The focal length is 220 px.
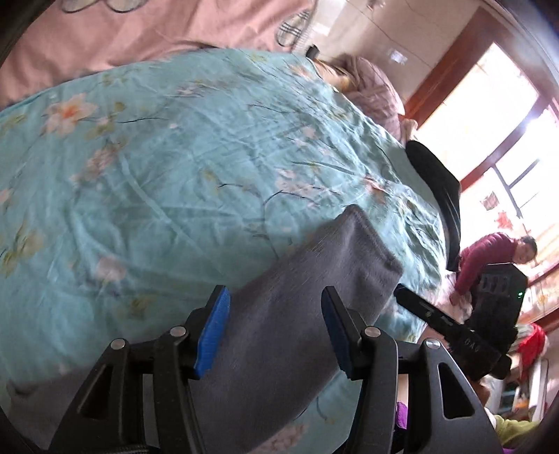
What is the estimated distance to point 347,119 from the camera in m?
0.43

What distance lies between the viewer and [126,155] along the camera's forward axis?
0.659 ft

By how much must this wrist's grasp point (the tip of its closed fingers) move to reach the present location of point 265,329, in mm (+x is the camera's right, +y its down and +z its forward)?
(-7, 40, 28)

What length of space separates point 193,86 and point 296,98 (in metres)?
0.21

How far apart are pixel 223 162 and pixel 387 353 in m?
0.25

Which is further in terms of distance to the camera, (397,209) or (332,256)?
(397,209)

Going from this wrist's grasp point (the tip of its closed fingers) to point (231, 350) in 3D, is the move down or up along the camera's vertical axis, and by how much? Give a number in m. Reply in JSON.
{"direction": "down", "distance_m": 0.052}

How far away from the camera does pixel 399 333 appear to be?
22.1 centimetres

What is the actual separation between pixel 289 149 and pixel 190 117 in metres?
0.15

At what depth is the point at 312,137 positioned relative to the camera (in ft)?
1.11

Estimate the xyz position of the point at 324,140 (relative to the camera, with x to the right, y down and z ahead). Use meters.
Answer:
(0.086, -0.162, 0.346)

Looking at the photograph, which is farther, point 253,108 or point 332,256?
point 253,108

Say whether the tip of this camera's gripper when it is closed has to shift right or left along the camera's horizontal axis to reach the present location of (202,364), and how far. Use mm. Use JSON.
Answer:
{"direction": "left", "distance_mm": 26}

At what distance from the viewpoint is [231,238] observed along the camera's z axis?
0.669 feet

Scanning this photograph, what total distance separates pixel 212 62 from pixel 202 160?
347 mm

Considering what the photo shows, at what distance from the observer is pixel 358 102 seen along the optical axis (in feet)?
3.50

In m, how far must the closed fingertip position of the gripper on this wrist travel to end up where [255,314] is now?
0.04

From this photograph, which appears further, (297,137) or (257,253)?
(297,137)

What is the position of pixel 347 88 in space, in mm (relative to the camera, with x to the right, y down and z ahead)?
(467, -935, 1111)

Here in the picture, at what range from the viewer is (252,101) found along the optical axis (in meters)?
0.33

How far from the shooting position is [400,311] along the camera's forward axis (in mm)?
236

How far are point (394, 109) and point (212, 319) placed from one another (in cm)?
155.2

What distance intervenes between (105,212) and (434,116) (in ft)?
7.32

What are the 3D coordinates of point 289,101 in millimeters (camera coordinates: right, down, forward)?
(29, -267, 377)

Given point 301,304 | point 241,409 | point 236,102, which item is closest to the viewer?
point 241,409

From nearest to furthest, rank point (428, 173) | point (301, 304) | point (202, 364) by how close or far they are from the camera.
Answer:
point (202, 364) < point (301, 304) < point (428, 173)

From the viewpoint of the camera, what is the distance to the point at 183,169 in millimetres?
217
